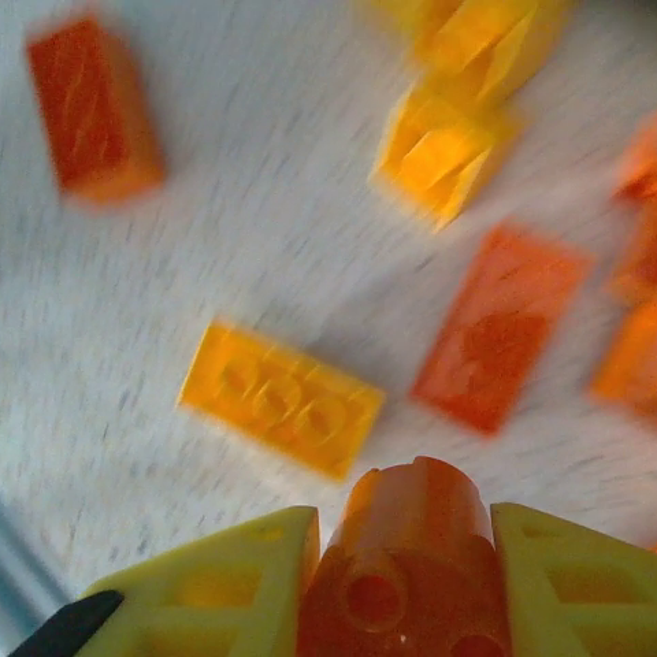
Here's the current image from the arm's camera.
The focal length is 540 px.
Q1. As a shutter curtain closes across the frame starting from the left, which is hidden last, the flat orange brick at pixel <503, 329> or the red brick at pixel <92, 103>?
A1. The flat orange brick

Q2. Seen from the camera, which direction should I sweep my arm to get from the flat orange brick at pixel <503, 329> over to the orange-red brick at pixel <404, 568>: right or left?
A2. Left

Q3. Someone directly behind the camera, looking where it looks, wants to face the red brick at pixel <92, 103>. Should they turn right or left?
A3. Left

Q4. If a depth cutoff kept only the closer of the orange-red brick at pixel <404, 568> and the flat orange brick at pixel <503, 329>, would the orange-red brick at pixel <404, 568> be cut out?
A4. No

